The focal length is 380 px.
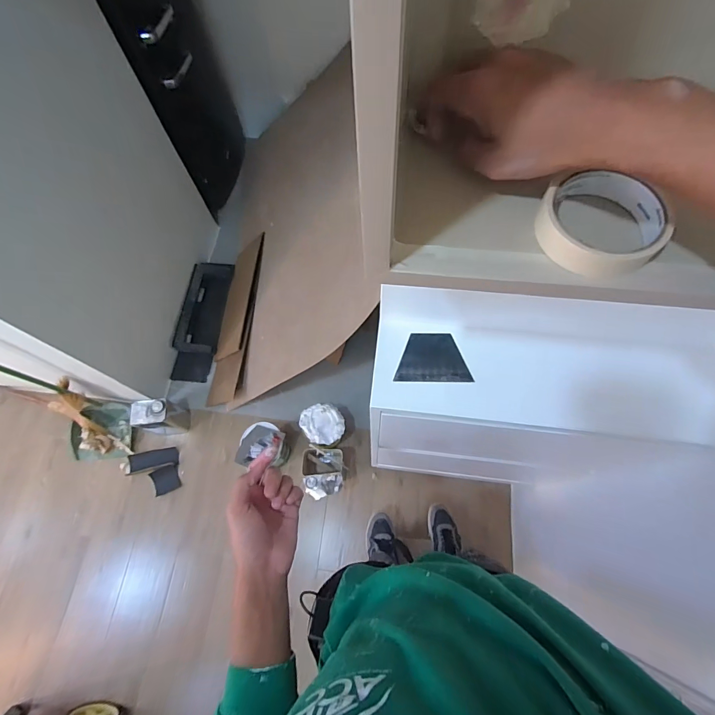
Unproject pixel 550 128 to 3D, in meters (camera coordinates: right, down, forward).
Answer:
(0.128, -0.151, 0.254)

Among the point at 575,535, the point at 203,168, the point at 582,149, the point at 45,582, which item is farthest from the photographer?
the point at 203,168

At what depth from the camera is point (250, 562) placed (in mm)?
417

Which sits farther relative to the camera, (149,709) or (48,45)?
(149,709)

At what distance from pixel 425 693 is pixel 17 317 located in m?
1.69

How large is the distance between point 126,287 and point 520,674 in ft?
6.44

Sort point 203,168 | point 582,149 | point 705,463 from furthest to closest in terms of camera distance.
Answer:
point 203,168 → point 705,463 → point 582,149

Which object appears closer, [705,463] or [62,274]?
[705,463]

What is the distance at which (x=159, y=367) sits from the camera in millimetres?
1928

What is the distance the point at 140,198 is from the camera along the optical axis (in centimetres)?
179.9

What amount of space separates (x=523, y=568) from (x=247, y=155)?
269.0cm

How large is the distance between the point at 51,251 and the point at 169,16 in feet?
3.84

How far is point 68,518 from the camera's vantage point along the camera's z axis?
1.69 m

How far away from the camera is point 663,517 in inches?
31.40

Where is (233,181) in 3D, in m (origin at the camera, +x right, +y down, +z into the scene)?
(-0.775, -1.099, 2.389)

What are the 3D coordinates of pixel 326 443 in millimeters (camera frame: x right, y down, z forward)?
(-131, 362, 1605)

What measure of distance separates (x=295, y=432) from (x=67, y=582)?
1.11 m

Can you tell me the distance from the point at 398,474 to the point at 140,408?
1149 mm

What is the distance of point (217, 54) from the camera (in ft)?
6.85

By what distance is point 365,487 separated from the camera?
1.72 meters

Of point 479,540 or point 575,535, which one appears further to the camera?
point 479,540

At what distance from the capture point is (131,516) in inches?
66.13

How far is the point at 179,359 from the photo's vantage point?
196.1 cm
